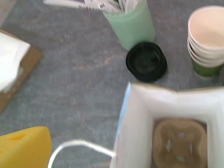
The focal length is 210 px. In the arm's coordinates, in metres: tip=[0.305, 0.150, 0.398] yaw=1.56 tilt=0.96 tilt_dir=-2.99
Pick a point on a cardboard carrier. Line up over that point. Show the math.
Cardboard carrier: at (178, 148)
Where the gripper would land: (181, 160)
Error right in the picture ≈ -0.005 m
Error up in the picture ≈ 0.023 m
Picture right, in the arm's axes = (cos(yaw), sin(yaw)) = (cos(1.56), sin(1.56)) = (0.011, 1.000)
Picture up, in the arm's axes = (-sin(yaw), cos(yaw)) = (-1.000, 0.011)
Move = error right · picture right + error up · picture up = -0.005 · (0.011, 1.000) + 0.023 · (-1.000, 0.011) = (-0.023, -0.005) m
New position = tip + move = (0.305, 0.150) + (-0.023, -0.005) = (0.282, 0.145) m
Distance to move = √((-0.023)² + (-0.005)²) = 0.024 m
Already lined up (within 0.02 m)? 0.024 ≥ 0.02, so no
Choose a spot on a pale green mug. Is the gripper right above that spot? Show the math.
Pale green mug: at (131, 26)
Where the gripper would land: (181, 160)
Error right in the picture ≈ -0.084 m
Error up in the picture ≈ 0.272 m
Picture right, in the arm's axes = (cos(yaw), sin(yaw)) = (cos(1.56), sin(1.56)) = (0.011, 1.000)
Picture up, in the arm's axes = (-sin(yaw), cos(yaw)) = (-1.000, 0.011)
Move = error right · picture right + error up · picture up = -0.084 · (0.011, 1.000) + 0.272 · (-1.000, 0.011) = (-0.273, -0.081) m
New position = tip + move = (0.305, 0.150) + (-0.273, -0.081) = (0.032, 0.069) m
Distance to move = √((-0.273)² + (-0.081)²) = 0.285 m
Lined up (within 0.02 m)? 0.285 ≥ 0.02, so no
